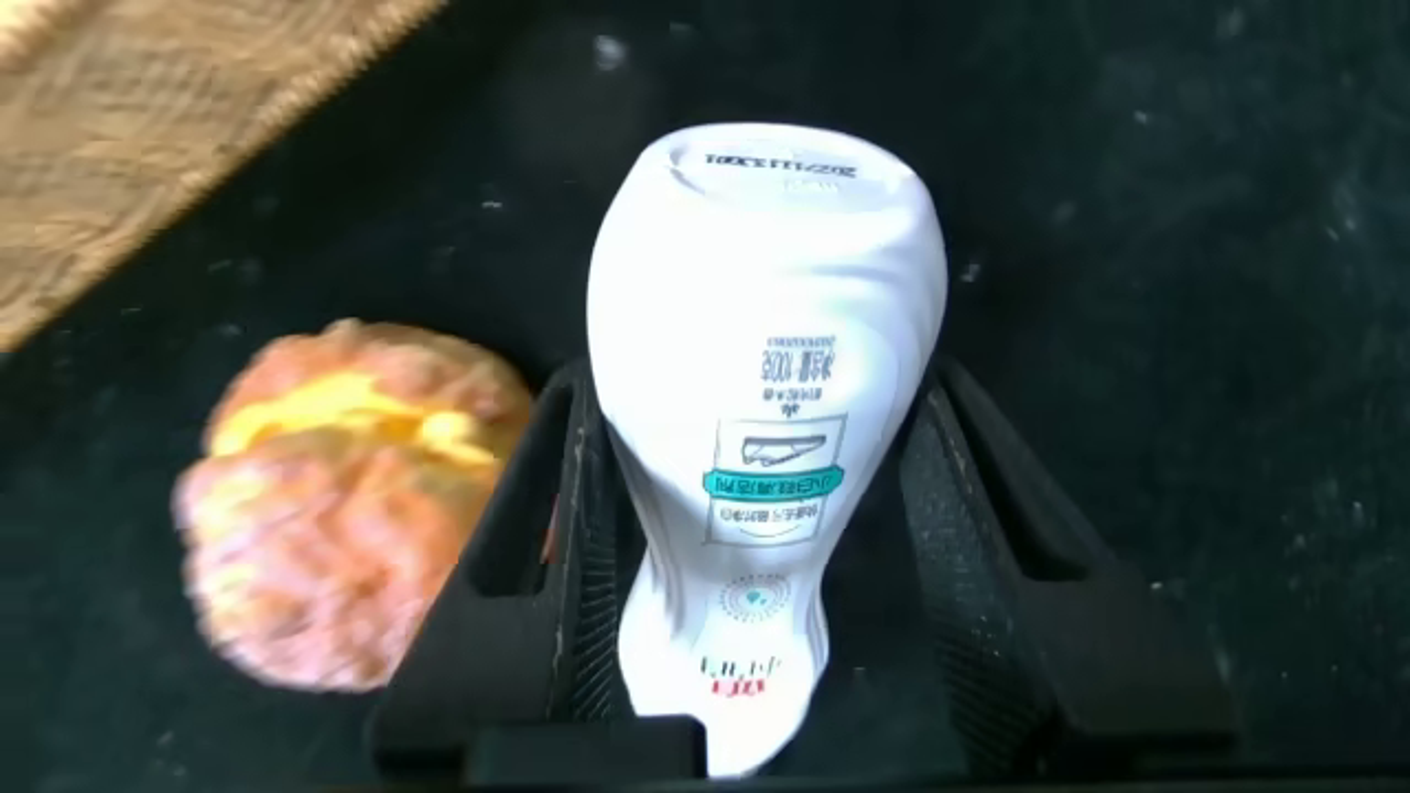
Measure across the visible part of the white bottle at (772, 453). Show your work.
Actual size ≈ 4.1 cm
Edges: (600, 395), (867, 485)
Size in pixels = √((867 - 600)² + (485 - 395)²) = 282 px
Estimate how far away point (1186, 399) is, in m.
0.153
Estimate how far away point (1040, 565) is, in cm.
8.4
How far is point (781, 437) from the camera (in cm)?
9.6
